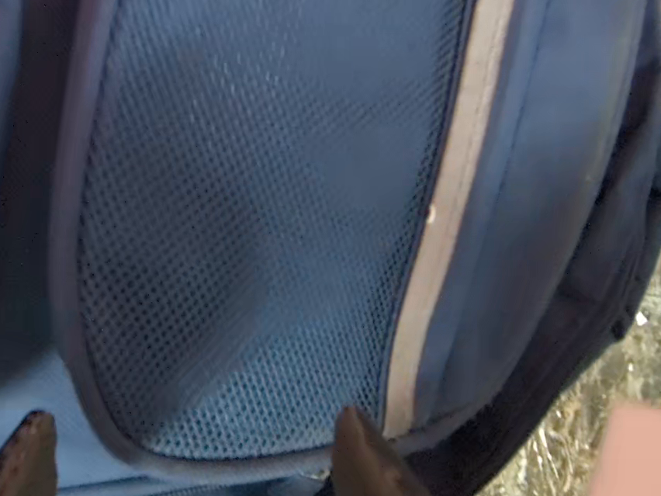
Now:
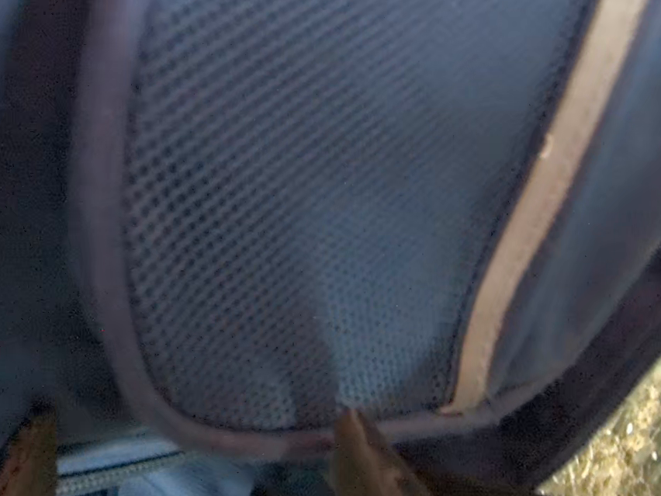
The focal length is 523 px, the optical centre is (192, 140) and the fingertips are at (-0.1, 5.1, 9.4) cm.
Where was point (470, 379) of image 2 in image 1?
[398, 411]
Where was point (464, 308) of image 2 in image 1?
[383, 350]
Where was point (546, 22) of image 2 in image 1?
[414, 119]
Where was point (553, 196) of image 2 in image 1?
[444, 252]
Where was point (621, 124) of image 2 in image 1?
[492, 190]
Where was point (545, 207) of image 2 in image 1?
[439, 261]
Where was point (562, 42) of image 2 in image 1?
[430, 132]
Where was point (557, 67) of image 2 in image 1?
[430, 151]
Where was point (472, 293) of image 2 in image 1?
[388, 337]
